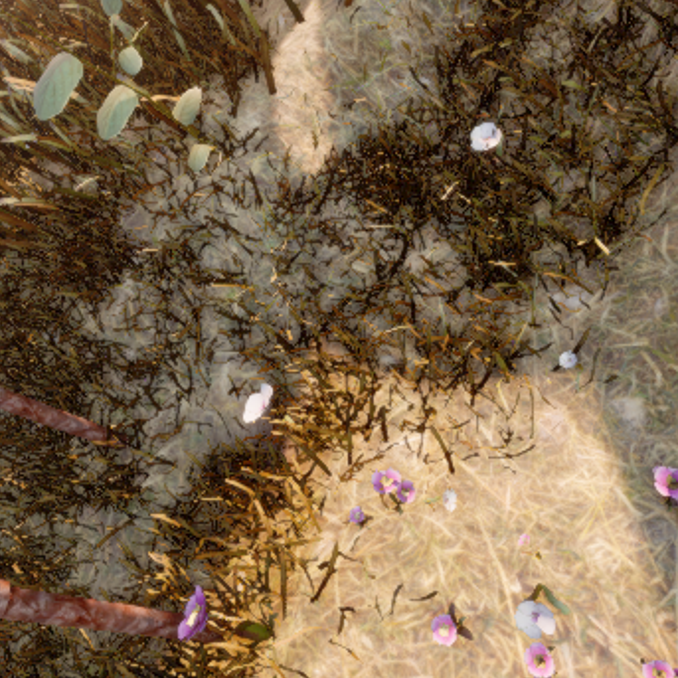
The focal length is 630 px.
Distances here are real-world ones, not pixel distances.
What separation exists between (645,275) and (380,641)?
2672mm

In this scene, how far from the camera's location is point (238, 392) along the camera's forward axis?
17.3ft

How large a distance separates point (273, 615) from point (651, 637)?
81.1 inches

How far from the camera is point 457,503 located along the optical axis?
13.3 feet

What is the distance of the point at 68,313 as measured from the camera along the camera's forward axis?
20.9ft

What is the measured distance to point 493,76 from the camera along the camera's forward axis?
5220 millimetres

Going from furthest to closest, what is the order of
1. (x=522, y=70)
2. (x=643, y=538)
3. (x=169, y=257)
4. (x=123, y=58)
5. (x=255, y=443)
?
(x=169, y=257)
(x=255, y=443)
(x=522, y=70)
(x=123, y=58)
(x=643, y=538)

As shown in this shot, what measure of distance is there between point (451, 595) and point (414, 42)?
4500mm

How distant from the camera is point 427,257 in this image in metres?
5.04

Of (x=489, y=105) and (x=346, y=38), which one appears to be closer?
(x=489, y=105)

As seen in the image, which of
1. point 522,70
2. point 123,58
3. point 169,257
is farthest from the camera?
point 169,257

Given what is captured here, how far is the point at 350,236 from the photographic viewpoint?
16.1 ft

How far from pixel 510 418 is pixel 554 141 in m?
1.91

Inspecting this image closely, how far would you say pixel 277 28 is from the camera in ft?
19.0

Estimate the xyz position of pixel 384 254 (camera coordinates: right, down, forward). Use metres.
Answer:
(0.37, -0.72, 5.20)

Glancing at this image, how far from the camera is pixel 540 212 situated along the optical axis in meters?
4.62

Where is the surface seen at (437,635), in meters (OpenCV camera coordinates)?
(0.50, 1.49, 3.32)

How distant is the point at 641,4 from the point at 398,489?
3.33 metres

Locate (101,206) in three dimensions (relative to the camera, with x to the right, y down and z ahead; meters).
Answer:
(-2.32, -1.31, 6.07)

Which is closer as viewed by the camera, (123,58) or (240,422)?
(123,58)

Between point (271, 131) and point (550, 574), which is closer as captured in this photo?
point (550, 574)

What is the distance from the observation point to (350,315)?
517cm

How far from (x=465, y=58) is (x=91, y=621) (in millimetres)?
4748
